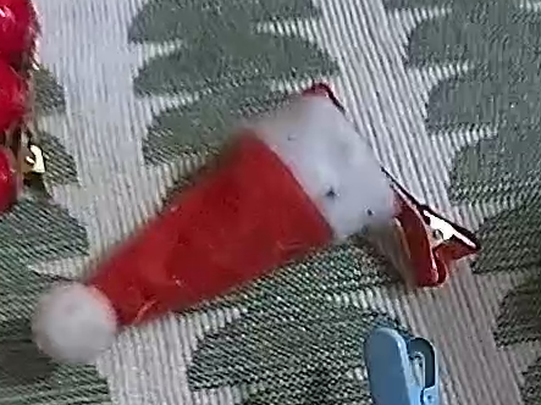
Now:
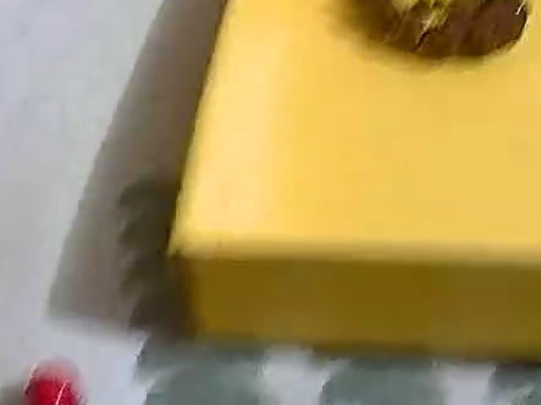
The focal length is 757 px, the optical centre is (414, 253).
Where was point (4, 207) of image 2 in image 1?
out of view
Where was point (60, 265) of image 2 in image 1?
out of view
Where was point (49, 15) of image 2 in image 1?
out of view
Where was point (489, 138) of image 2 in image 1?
out of view
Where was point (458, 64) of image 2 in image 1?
out of view
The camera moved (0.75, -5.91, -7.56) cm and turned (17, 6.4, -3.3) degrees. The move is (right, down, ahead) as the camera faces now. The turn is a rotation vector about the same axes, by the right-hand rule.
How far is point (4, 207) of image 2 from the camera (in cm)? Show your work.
In image 1: out of view, so can't triangulate
Depth by eye ≈ 26.7 cm
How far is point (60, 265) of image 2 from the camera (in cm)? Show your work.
In image 1: out of view, so can't triangulate
Depth by eye ≈ 25.9 cm
